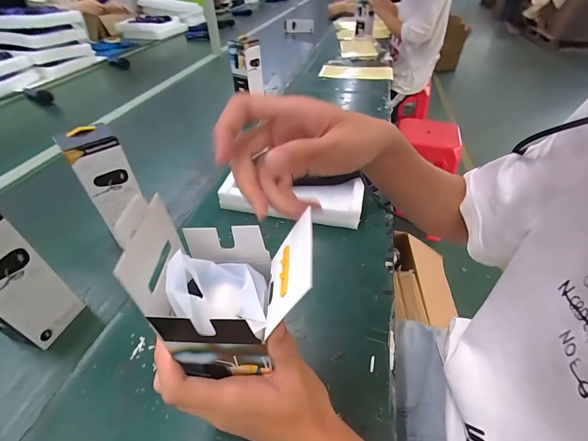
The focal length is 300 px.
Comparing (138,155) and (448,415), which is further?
(138,155)

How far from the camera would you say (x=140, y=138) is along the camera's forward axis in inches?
60.79

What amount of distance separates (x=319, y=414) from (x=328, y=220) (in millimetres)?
362

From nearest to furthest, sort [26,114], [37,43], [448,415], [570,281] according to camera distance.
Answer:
1. [570,281]
2. [448,415]
3. [26,114]
4. [37,43]

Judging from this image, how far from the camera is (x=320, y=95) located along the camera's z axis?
122.8 cm

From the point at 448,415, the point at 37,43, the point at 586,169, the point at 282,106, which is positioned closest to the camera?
the point at 282,106

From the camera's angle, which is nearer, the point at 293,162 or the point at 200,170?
the point at 293,162

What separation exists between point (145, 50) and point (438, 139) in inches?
74.94

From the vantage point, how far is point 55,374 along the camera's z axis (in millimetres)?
395

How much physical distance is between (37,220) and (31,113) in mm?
988

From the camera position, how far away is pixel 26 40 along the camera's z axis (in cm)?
157.5

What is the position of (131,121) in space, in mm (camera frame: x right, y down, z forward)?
(-778, -475, 1422)

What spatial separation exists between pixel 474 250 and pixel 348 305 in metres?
0.19

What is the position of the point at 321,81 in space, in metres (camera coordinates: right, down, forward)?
(0.119, -0.602, 1.287)

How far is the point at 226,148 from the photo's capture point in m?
0.23

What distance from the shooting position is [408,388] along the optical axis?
0.46 meters

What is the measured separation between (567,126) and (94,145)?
57.5 cm

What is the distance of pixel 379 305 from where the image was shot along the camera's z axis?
0.45 metres

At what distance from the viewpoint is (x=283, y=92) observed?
3.836 feet

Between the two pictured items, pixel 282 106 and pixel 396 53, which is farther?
pixel 396 53

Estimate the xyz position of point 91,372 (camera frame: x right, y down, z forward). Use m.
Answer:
(-0.261, 0.196, 0.384)

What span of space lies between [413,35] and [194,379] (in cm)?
201.1

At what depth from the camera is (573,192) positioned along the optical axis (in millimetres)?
261
